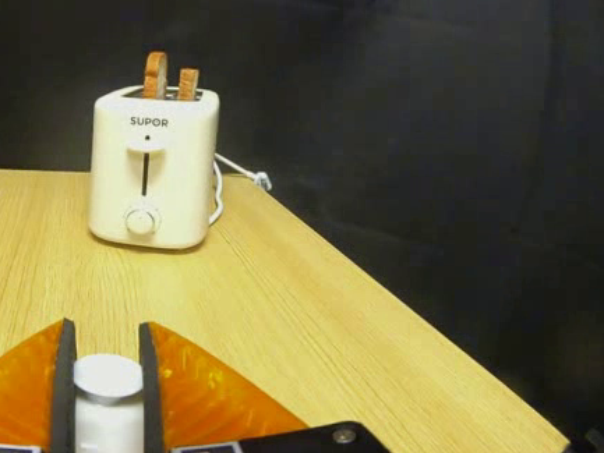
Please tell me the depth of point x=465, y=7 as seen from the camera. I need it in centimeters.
Maybe 59.1 cm.
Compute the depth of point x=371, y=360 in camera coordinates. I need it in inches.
Depth: 13.1 in.
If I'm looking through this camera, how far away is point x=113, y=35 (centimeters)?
Estimated at 51.6 cm.
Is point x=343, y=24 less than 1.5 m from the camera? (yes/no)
Yes.
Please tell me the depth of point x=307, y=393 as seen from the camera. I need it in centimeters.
It's 28.6 cm away.
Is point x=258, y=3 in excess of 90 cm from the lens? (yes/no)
No.
